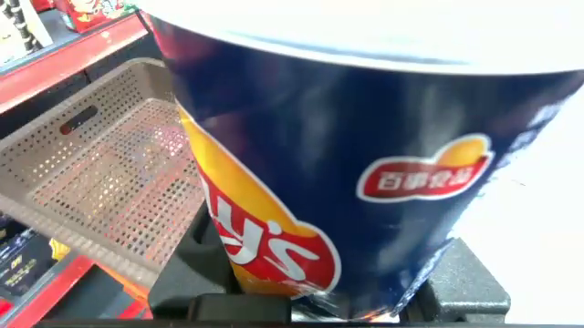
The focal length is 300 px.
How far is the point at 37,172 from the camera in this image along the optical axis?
1.501 ft

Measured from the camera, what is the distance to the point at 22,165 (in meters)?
0.44

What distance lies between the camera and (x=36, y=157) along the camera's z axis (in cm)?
45.5
